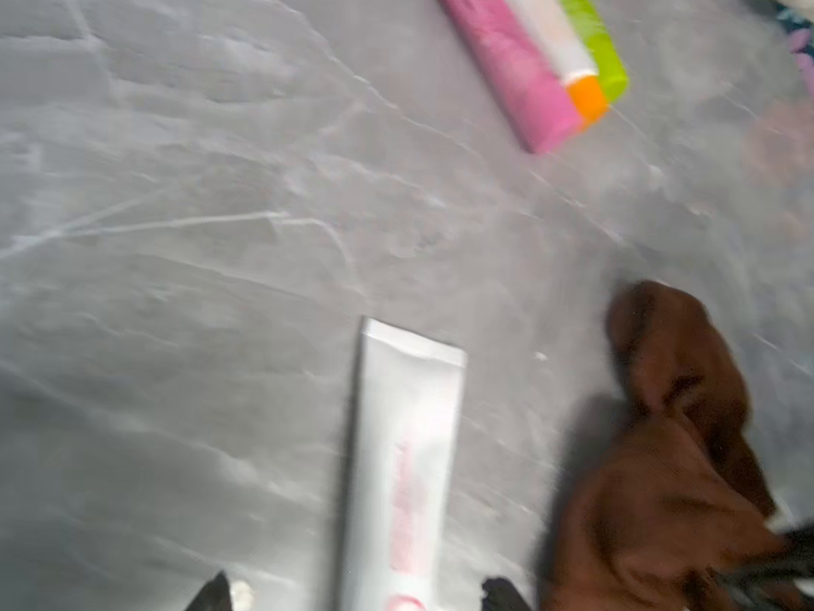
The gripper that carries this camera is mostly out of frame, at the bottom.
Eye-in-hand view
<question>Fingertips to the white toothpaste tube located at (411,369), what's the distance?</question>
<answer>~0.128 meters</answer>
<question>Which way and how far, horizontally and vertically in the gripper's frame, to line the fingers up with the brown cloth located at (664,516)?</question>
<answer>0.126 meters to the right, 0.074 meters down</answer>
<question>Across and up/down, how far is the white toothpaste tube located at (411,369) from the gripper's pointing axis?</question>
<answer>0.018 meters to the right, 0.027 meters down</answer>
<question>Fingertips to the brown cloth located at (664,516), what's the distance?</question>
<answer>~0.171 meters</answer>
